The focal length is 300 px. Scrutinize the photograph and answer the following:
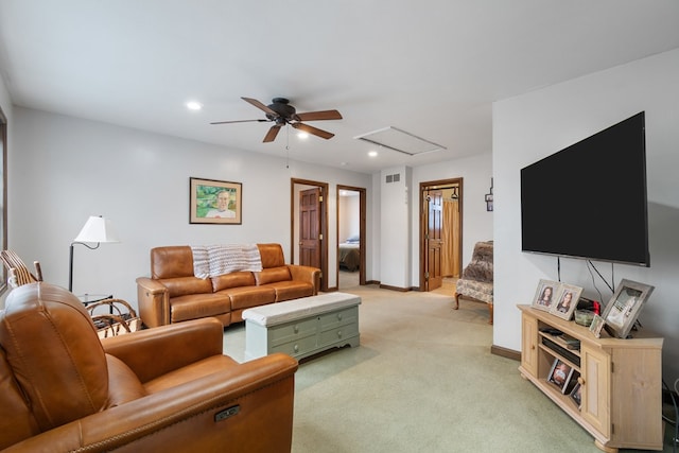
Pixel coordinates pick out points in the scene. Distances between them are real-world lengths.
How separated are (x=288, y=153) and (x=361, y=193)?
2157 mm

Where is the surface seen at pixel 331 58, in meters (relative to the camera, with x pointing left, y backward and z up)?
(0.06, -2.19, 1.21)

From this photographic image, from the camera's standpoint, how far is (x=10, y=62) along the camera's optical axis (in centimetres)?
226

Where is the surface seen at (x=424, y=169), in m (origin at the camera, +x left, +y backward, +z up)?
(-1.62, -5.72, 1.09)

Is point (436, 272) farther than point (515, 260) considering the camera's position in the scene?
Yes

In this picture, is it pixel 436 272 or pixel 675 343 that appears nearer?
pixel 675 343

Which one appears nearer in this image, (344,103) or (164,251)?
(344,103)

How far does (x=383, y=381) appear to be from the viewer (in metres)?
2.38

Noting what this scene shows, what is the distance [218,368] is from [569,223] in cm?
246

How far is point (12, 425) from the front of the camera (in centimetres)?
80

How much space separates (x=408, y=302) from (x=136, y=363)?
399 centimetres

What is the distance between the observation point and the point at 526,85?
2555 mm

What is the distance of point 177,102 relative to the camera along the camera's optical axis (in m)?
2.93

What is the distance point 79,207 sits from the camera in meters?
3.36

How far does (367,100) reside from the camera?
2873 millimetres

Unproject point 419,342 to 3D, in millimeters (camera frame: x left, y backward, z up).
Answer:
(-848, -3197, -1224)

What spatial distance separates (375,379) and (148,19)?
2899 mm

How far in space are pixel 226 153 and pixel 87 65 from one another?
219 centimetres

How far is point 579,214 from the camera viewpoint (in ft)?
6.63

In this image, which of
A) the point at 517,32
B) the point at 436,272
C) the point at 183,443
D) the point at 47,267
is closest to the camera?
the point at 183,443

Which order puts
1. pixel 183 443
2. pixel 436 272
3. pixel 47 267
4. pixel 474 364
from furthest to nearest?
pixel 436 272 > pixel 47 267 > pixel 474 364 > pixel 183 443

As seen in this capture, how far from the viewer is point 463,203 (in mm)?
5242

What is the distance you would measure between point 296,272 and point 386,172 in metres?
2.81
